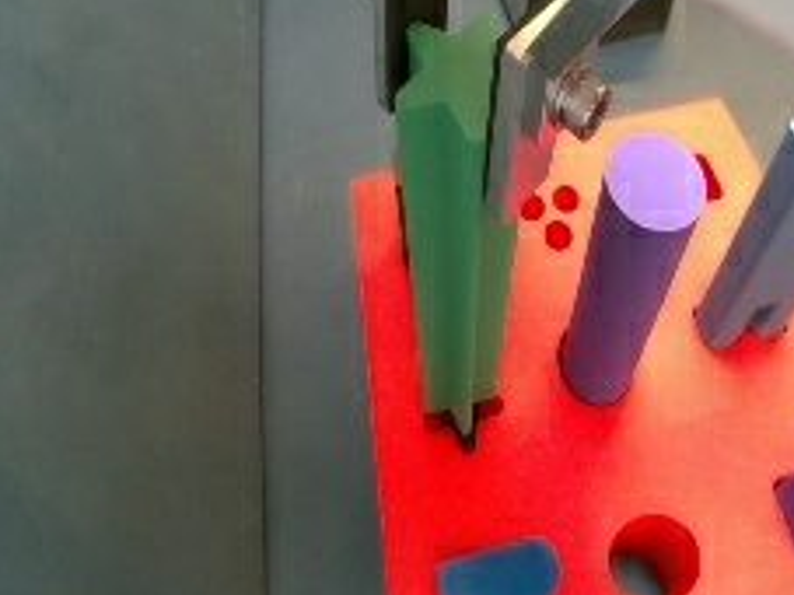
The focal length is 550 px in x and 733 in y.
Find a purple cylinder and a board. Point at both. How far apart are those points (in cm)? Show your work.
Purple cylinder: at (620, 271), depth ≈ 19.1 cm
Board: at (704, 481), depth ≈ 23.5 cm
Gap across the image ≈ 8.8 cm
Depth gap = 23.5 - 19.1 = 4.4 cm
Straight-line distance = √(gap across the image² + depth gap²) = √(8.8² + 4.4²) = 9.8 cm
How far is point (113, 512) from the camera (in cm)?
23.2
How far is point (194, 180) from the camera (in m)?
0.339
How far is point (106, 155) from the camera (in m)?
0.300
